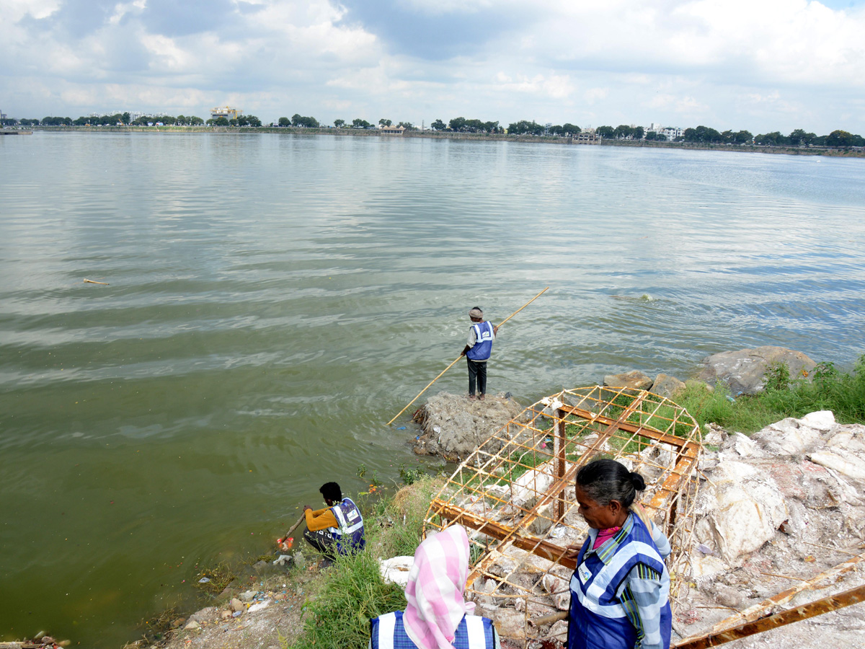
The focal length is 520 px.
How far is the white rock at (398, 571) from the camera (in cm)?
442.2
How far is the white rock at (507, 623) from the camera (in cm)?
388.5
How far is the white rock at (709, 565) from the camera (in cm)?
437.5
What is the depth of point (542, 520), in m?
5.408
